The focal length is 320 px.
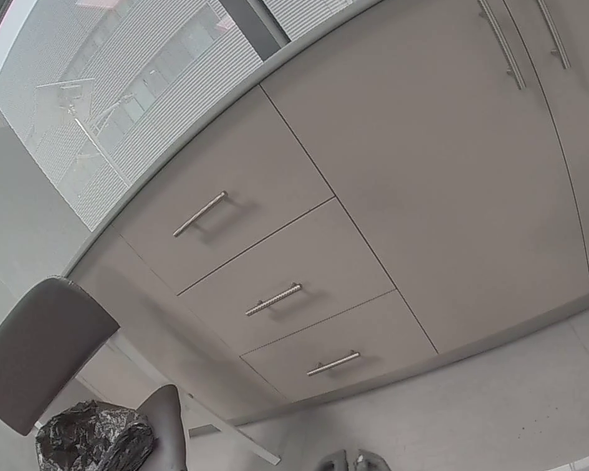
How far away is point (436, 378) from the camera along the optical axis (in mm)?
735

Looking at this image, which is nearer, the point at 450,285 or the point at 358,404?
the point at 450,285

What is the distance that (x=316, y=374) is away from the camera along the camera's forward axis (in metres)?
0.778

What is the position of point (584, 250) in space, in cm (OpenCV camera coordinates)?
(55.4, 0.9, 47.0)

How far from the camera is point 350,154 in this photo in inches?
20.20

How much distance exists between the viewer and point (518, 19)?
1.165ft

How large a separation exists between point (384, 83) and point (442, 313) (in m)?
0.454

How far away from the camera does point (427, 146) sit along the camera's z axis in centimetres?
47.6

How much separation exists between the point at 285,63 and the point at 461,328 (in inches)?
24.04

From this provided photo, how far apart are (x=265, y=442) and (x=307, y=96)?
100.8cm

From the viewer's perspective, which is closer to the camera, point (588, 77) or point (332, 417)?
point (588, 77)

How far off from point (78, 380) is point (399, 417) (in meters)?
1.199

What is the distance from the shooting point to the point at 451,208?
509 mm

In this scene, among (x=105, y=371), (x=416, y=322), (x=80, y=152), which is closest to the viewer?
(x=416, y=322)

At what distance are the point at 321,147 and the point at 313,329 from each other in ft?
1.309

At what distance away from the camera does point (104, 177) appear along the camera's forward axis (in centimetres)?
123.5

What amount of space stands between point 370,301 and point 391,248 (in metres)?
0.132

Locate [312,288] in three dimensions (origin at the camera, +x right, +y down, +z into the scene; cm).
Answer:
(3.6, 10.6, 65.1)

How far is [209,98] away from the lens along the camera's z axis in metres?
0.995

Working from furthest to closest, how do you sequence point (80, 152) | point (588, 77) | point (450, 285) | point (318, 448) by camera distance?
point (80, 152) → point (318, 448) → point (450, 285) → point (588, 77)

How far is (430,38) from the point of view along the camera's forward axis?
40.5 cm

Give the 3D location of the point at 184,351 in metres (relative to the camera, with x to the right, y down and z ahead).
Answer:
(-0.312, 0.310, 0.843)
